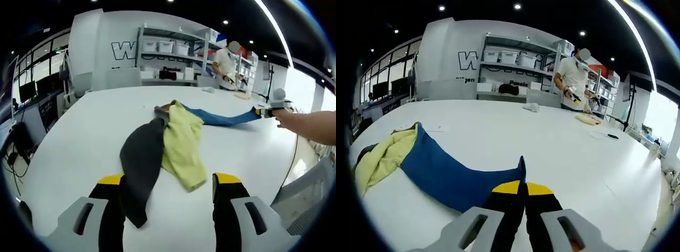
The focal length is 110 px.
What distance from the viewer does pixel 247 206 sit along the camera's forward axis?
0.045m

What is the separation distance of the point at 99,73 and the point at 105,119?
7.712ft

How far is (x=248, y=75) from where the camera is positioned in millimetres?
3226

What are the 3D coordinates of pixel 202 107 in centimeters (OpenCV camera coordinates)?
(18.1, -10.4, 60.2)

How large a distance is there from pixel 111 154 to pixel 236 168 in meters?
0.311

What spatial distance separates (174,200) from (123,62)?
2.705 m

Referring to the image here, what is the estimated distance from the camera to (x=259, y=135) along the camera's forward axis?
380mm

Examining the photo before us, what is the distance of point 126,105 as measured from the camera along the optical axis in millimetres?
534

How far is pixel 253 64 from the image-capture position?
322.7 cm

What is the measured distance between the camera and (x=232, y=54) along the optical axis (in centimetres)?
122.0

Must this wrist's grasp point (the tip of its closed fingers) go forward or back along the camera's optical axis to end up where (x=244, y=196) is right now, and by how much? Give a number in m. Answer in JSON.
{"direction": "back", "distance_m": 0.068}

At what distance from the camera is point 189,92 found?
908mm

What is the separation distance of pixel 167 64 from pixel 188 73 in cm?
64.8

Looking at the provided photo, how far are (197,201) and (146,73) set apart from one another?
2.150 metres

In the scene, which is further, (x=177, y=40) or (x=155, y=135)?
(x=177, y=40)

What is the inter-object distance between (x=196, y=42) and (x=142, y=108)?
2.933m

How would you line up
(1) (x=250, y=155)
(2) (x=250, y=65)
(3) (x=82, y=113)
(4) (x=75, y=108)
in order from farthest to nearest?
(2) (x=250, y=65)
(4) (x=75, y=108)
(3) (x=82, y=113)
(1) (x=250, y=155)

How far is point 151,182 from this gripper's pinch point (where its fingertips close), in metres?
0.092

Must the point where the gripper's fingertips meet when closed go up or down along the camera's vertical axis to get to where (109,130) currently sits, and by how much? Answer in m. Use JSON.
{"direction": "up", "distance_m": 0.037}

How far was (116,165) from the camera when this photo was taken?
217mm

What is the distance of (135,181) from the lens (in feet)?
0.570

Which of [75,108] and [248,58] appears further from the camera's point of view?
[248,58]

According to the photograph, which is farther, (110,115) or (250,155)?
(110,115)

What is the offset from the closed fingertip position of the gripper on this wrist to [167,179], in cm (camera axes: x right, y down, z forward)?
(-0.4, 5.6, 7.9)

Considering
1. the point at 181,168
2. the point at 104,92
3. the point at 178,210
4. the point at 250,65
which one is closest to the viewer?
the point at 178,210

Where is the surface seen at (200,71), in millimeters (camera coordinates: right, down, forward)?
(756, -1384, 2541)

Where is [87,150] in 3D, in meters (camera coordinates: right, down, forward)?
(-0.225, 0.067, 0.238)
